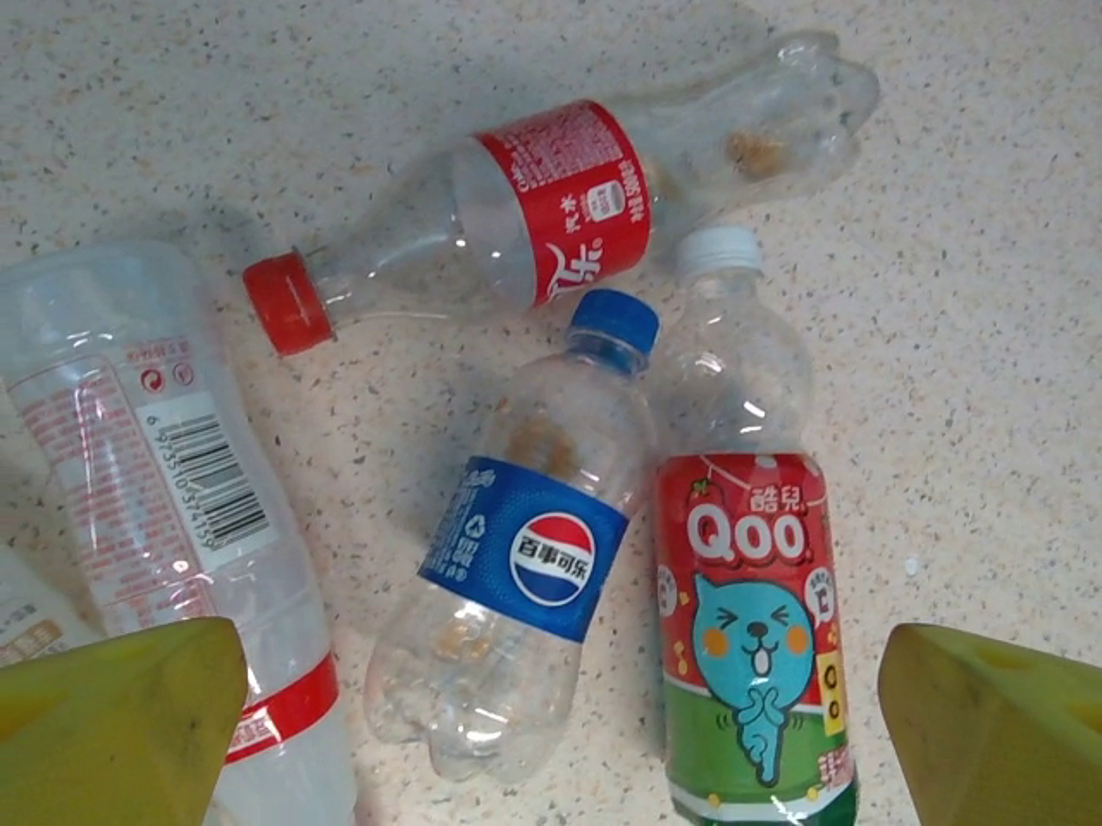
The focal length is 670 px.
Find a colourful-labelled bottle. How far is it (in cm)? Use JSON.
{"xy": [748, 603], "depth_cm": 21.0}
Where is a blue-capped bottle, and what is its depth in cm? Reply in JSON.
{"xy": [472, 670], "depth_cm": 18.8}
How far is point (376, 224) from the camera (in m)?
0.210
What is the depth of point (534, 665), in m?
0.192
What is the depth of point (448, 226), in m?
0.209
